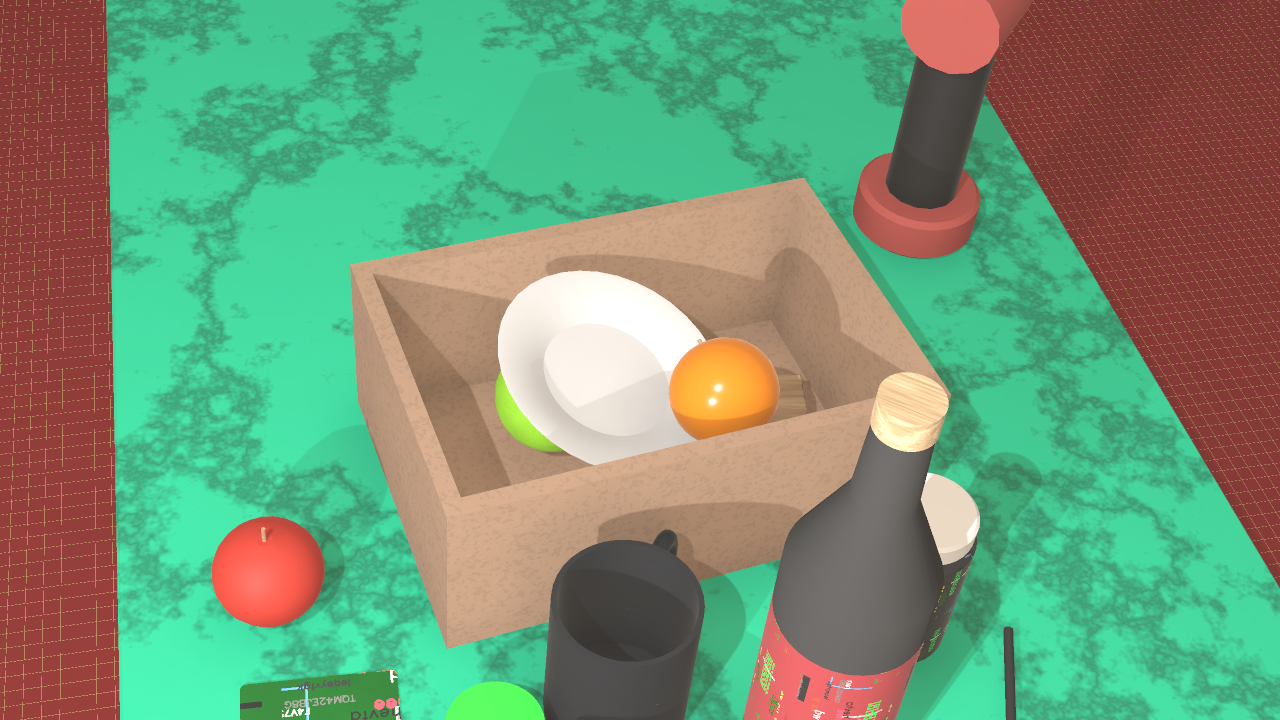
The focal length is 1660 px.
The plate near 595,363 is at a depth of 99 centimeters.
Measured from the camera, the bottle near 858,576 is 74 centimeters away.
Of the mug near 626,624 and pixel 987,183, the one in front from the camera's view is the mug near 626,624.
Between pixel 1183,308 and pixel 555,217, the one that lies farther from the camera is pixel 1183,308.
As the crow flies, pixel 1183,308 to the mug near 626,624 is 149 centimeters.
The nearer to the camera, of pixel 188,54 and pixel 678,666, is pixel 678,666.
